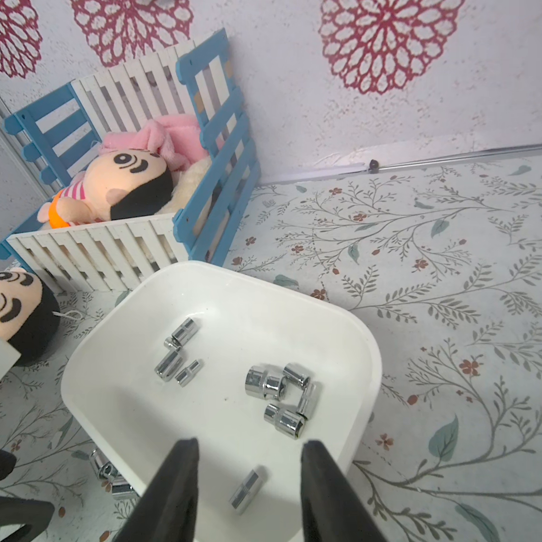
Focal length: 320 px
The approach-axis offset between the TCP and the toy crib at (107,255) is 32.2 centimeters.
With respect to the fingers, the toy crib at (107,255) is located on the left.
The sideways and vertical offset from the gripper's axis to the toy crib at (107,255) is 18.6 centimeters left and 7.3 centimeters down.
